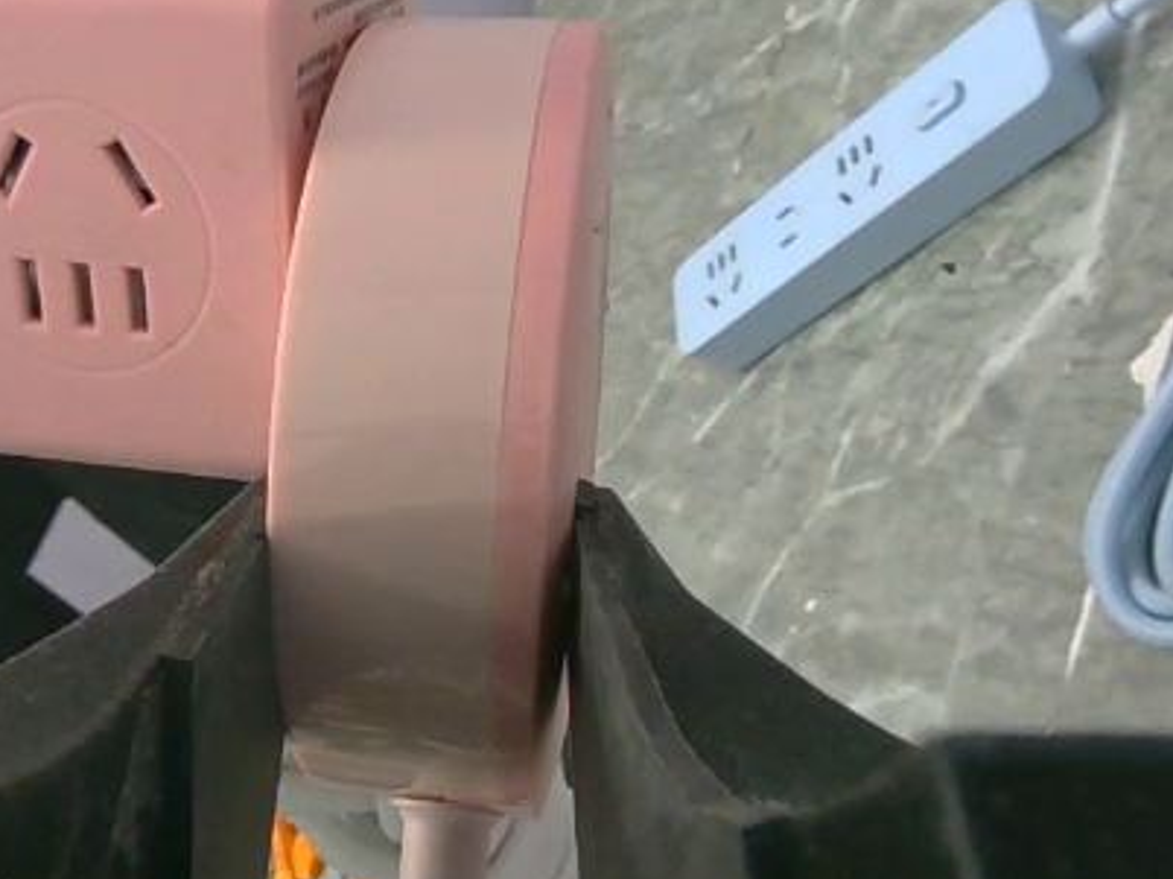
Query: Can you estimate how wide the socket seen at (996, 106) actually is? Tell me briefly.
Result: 49 mm
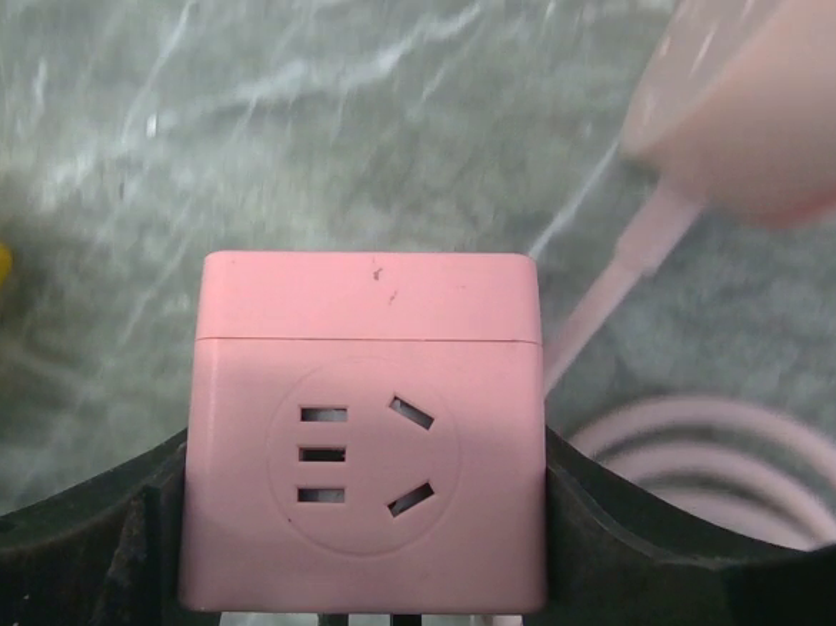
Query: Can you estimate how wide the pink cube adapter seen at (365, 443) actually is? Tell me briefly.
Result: 57 mm
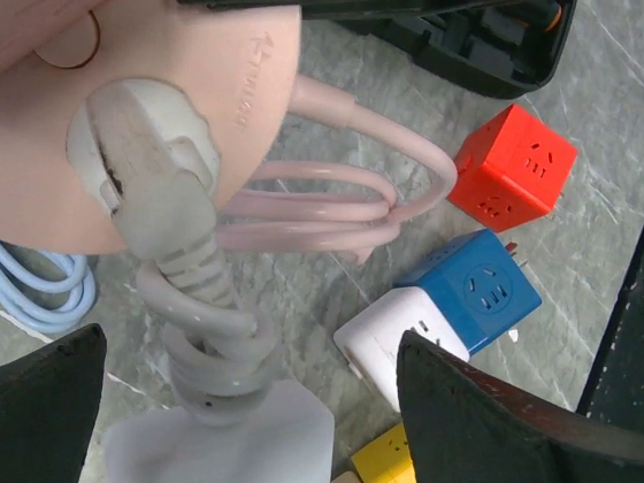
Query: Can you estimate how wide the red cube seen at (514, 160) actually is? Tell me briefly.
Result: 82 mm
